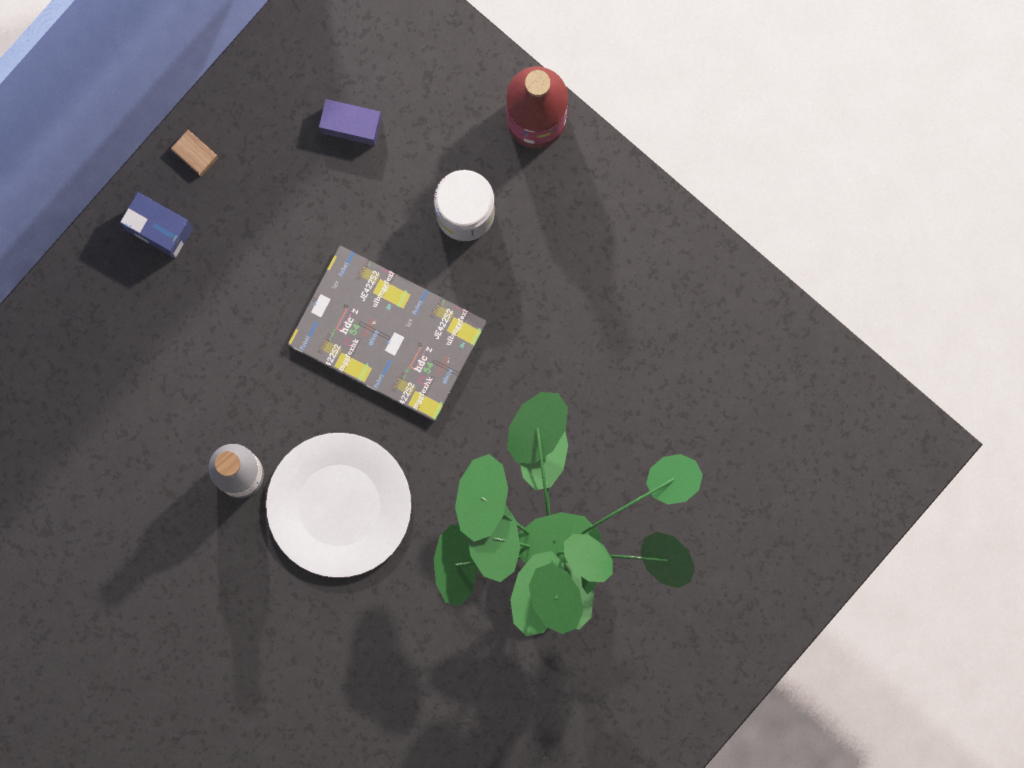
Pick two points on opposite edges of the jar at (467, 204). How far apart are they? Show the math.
Real size ≈ 7.2 cm
Edge pixels: (435, 207), (493, 203)
Apparent size = √((493 − 435)² + (207 − 203)²) = 58 px
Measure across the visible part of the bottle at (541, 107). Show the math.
Real size ≈ 7.3 cm
Edge pixels: (507, 107), (566, 107)
Apparent size = 566 − 507 = 59 px
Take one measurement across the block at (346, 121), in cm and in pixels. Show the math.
Real size ≈ 7.2 cm
Edge pixels: (322, 116), (378, 128)
Apparent size = √((378 − 322)² + (128 − 116)²) = 57 px
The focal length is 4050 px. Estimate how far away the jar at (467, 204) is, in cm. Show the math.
Distance from the camera = focal length × real size ÷ apparent size = 4050 × 7.2 ÷ 58 = 502.8 cm
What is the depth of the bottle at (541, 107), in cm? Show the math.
Distance from the camera = focal length × real size ÷ apparent size = 4050 × 7.3 ÷ 59 = 501.1 cm
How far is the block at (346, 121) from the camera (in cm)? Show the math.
Distance from the camera = focal length × real size ÷ apparent size = 4050 × 7.2 ÷ 57 = 511.6 cm
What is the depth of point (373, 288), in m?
5.144
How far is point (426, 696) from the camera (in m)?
5.125
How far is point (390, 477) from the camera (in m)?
5.134
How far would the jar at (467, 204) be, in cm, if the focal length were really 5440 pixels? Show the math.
Distance from the camera = focal length × real size ÷ apparent size = 5440 × 7.2 ÷ 58 = 675.3 cm
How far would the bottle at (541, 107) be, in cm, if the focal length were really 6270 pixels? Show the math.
Distance from the camera = focal length × real size ÷ apparent size = 6270 × 7.3 ÷ 59 = 775.8 cm
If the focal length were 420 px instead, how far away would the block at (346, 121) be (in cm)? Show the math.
Distance from the camera = focal length × real size ÷ apparent size = 420 × 7.2 ÷ 57 = 53.1 cm
